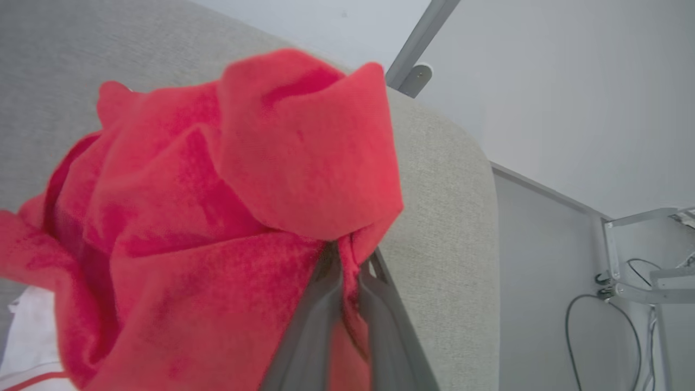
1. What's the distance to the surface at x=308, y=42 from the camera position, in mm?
449 mm
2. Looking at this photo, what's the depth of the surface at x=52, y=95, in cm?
18.5 cm
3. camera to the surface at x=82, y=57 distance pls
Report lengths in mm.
203 mm
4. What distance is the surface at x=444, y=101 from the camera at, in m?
0.642 m
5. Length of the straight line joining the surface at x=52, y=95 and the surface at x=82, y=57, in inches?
1.6 in
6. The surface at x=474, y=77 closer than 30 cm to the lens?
No
